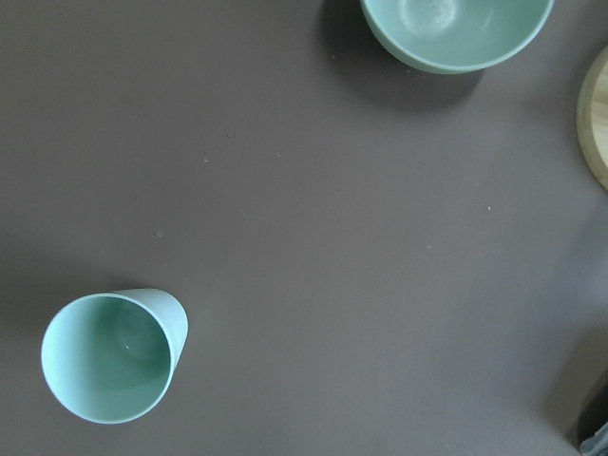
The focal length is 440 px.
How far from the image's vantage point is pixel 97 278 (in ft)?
1.111

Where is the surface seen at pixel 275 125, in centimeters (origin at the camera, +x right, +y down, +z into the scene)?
(-2.3, -7.8, 34.1)

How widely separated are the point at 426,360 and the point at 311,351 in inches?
3.59

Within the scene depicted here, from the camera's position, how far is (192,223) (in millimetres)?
340

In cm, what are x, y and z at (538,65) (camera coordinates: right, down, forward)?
(18.4, -12.8, 34.6)

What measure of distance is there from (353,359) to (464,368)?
88 millimetres

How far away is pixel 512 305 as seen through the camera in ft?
1.146

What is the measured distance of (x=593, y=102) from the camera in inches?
13.22

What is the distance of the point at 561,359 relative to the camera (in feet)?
1.152

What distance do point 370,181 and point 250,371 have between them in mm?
176

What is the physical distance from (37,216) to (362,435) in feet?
0.999

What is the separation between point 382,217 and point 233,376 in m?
0.171

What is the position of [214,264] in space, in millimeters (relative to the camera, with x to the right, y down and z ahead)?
(-71, 30, 341)

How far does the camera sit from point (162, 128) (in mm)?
339

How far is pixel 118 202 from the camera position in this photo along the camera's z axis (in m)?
0.338

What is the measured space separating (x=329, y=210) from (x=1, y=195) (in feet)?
0.826

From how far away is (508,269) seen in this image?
1.144ft

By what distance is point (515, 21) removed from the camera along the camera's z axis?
0.303m
